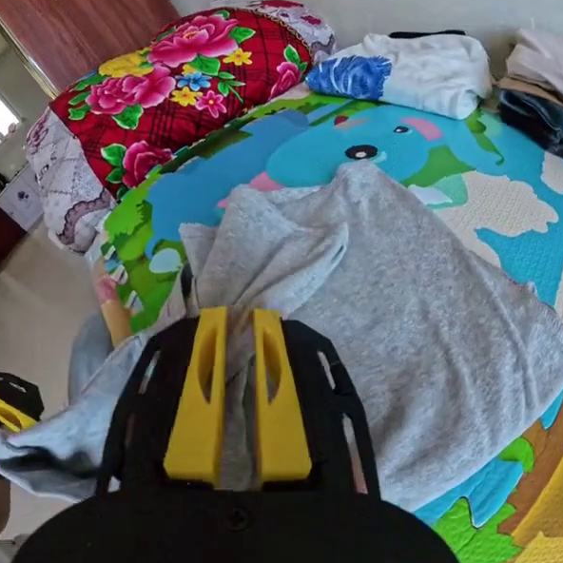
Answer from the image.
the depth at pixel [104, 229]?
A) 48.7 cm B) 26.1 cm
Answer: A
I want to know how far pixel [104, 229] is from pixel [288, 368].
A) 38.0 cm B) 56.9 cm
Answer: B
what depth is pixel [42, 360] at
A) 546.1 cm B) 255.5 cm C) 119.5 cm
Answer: C
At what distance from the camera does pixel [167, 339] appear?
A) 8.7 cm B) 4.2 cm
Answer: A
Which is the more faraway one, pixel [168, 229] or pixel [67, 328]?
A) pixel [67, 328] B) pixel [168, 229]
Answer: A
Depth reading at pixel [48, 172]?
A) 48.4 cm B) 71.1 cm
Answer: A
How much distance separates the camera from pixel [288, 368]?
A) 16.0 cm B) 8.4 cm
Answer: B
